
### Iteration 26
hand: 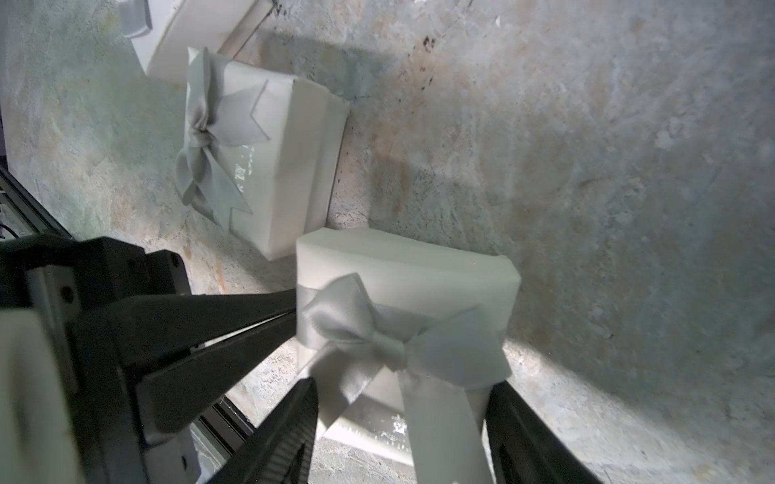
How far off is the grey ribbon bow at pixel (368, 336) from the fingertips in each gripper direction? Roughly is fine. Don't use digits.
left nine millimetres, up twenty millimetres and forward five millimetres


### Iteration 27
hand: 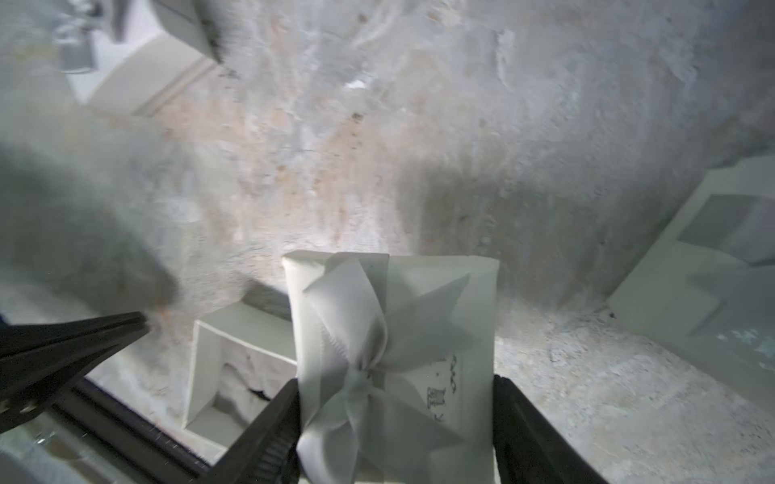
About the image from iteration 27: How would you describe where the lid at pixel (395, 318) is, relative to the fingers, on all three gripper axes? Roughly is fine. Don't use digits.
left zero millimetres, up thirty-six millimetres and back four millimetres

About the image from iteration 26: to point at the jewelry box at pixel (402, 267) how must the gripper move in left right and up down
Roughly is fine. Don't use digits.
right two millimetres and up forty millimetres

